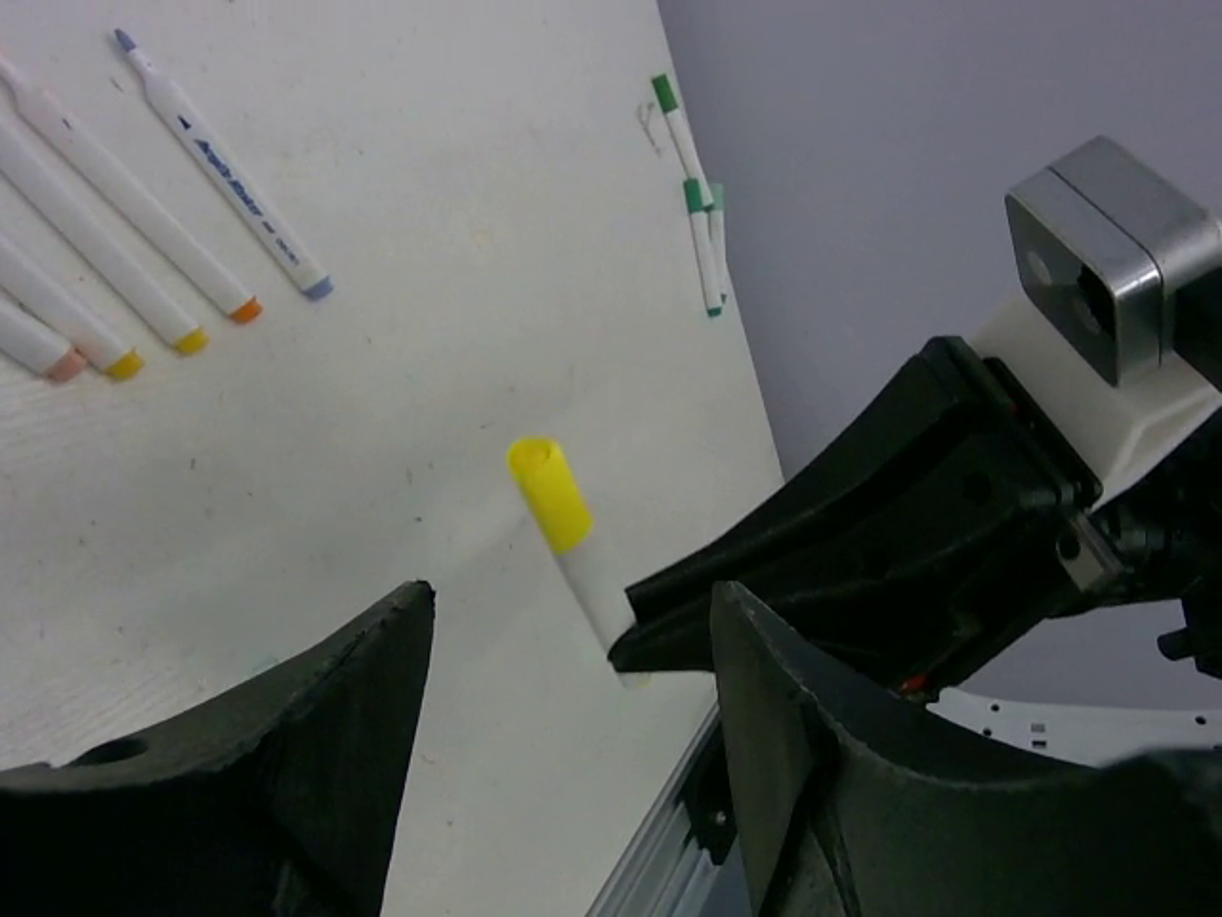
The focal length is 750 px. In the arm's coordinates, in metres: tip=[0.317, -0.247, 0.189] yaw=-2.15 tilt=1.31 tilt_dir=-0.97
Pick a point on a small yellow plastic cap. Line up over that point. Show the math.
Small yellow plastic cap: pixel (537, 459)
Where the gripper would land: (153, 618)
Gap right in the image ~ 0.002 m
Gap up in the image ~ 0.029 m
Image right, in the arm's axes = (cos(yaw), sin(yaw)) = (cos(-2.15), sin(-2.15)) = (-0.547, -0.837)
Image up, in the arm's axes = (-sin(yaw), cos(yaw)) = (0.837, -0.547)
Move = gap right * image right + gap up * image up = 0.002 * (-0.547, -0.837) + 0.029 * (0.837, -0.547) = (0.023, -0.018) m
Goal = tip + move = (0.317, -0.247) + (0.023, -0.018) = (0.340, -0.265) m
Length of the move = sqrt(0.023**2 + (-0.018)**2) = 0.029 m
Lined up before the move (within 0.02 m)? 0.029 >= 0.02, so no
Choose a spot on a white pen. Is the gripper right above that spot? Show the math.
White pen: pixel (201, 142)
Where the gripper would land: (153, 618)
Gap right in the image ~ -0.014 m, after correcting for the viewing angle (in raw pixels, the point is right of the landing spot)
Gap up in the image ~ 0.176 m
Image right, in the arm's axes = (cos(yaw), sin(yaw)) = (cos(-2.15), sin(-2.15)) = (-0.547, -0.837)
Image up, in the arm's axes = (-sin(yaw), cos(yaw)) = (0.837, -0.547)
Move = gap right * image right + gap up * image up = -0.014 * (-0.547, -0.837) + 0.176 * (0.837, -0.547) = (0.155, -0.085) m
Goal = tip + move = (0.317, -0.247) + (0.155, -0.085) = (0.472, -0.332) m
Length of the move = sqrt(0.155**2 + (-0.085)**2) = 0.177 m
Lined up (within 0.02 m)? 0.177 >= 0.02, so no
